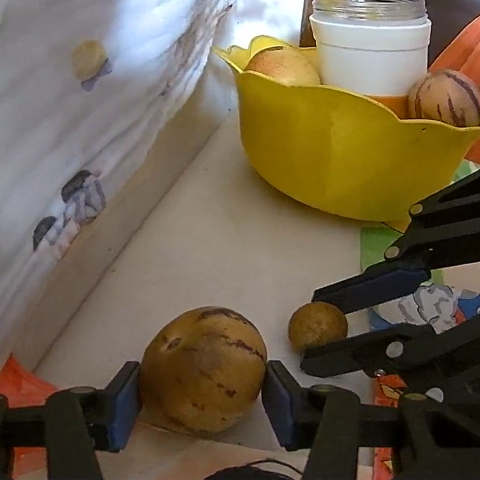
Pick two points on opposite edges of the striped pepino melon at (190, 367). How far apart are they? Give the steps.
Actual span ≈ 4.2 cm
Opposite edges: (142, 359), (262, 381)
Span in pixels = sqrt((262 - 142)^2 + (381 - 359)^2) = 122 px
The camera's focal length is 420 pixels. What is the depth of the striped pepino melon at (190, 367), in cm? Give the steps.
Distance = focal length * actual span / span in pixels = 420 * 4.2 / 122 = 14.5 cm
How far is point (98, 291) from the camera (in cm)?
21.5
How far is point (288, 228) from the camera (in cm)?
27.4
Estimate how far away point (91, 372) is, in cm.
17.5
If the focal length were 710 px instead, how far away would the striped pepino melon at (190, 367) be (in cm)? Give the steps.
Distance = focal length * actual span / span in pixels = 710 * 4.2 / 122 = 24.4 cm
